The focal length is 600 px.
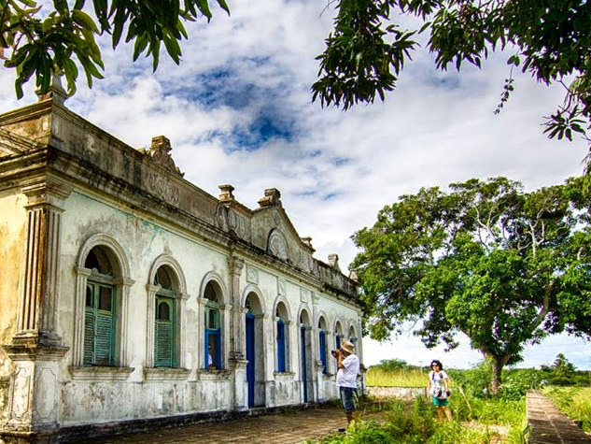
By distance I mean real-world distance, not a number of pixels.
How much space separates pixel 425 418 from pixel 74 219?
6.20 meters

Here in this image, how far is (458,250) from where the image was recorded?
2447 cm

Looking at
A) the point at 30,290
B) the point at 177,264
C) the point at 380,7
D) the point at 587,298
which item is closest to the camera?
the point at 380,7

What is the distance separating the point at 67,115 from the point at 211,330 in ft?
18.6

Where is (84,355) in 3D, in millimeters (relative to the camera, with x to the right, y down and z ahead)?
(-3204, 2028, 9031)

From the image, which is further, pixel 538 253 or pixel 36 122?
pixel 538 253

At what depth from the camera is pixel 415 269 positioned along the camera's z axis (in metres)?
25.3

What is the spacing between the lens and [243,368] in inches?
521

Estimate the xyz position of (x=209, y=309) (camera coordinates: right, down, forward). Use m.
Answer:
(-1.84, 1.88, 12.86)

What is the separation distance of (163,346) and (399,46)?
26.3 ft

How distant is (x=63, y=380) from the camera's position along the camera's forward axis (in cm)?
824

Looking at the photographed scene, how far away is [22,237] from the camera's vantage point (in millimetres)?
8376

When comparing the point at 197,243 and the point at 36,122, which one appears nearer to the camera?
the point at 36,122

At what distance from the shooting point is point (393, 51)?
191 inches

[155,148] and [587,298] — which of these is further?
[587,298]

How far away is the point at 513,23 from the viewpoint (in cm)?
487

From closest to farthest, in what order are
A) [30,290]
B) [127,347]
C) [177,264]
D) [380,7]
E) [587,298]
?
[380,7], [30,290], [127,347], [177,264], [587,298]

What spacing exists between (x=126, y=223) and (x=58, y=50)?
6.75m

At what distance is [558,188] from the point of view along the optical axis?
78.2 feet

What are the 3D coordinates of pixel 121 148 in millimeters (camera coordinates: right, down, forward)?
(-3010, -1278, 10338)

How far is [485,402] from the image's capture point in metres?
14.0

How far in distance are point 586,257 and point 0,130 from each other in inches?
768

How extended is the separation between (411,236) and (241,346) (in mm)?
13946
